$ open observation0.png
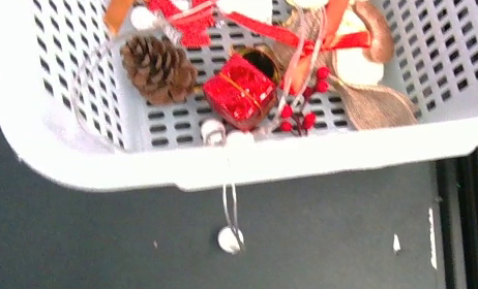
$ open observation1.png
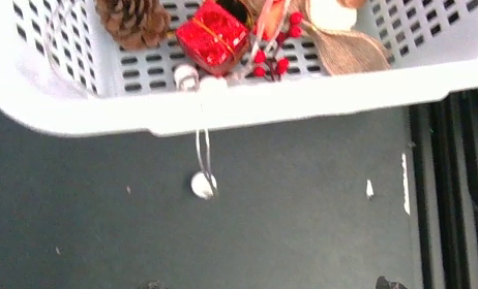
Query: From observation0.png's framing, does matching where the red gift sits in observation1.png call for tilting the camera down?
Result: Yes.
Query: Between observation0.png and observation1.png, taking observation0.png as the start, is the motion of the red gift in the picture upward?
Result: Yes.
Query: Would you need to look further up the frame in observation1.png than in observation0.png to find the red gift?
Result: Yes.
